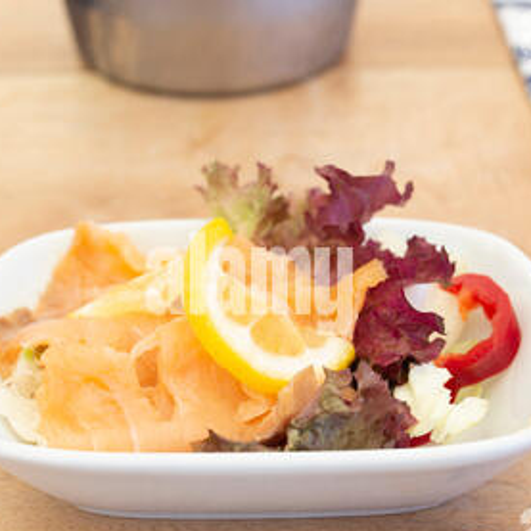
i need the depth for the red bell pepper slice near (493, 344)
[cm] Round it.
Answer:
Around 49 cm.
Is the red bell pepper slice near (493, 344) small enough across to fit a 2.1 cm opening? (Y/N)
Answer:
N.
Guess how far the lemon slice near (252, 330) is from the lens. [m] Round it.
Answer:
0.47 m, roughly.
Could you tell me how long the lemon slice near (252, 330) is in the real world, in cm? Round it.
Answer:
It measures roughly 6 cm.
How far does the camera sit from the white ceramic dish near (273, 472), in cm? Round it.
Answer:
About 43 cm.
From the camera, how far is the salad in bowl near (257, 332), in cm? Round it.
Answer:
I'd say 47 cm.
